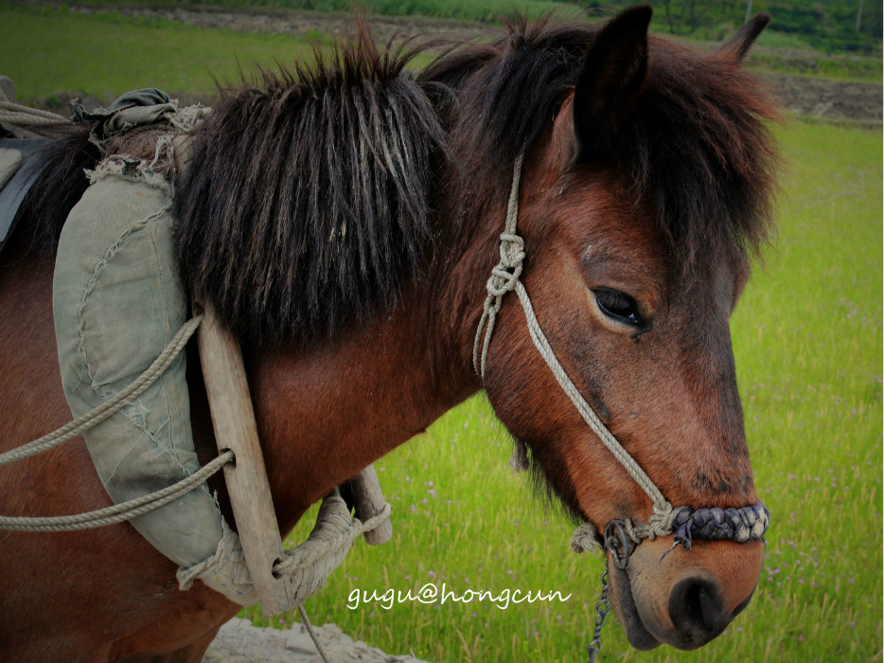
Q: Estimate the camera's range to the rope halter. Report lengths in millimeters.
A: approximately 836 mm
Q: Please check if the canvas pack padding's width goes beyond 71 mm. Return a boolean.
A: true
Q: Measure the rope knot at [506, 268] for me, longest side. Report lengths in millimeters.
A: approximately 77 mm
